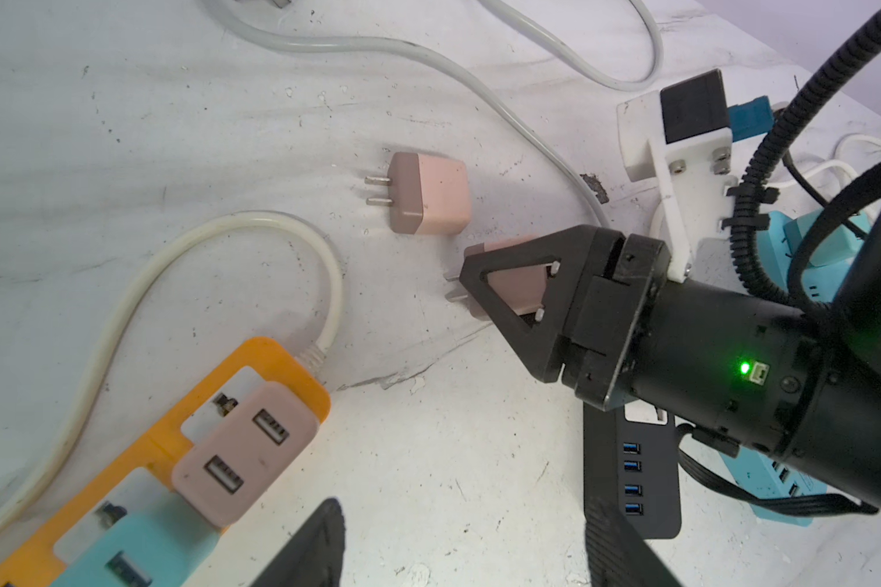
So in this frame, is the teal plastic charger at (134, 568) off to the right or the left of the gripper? left
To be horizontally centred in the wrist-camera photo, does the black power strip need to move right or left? left
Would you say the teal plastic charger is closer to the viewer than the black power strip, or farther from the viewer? closer
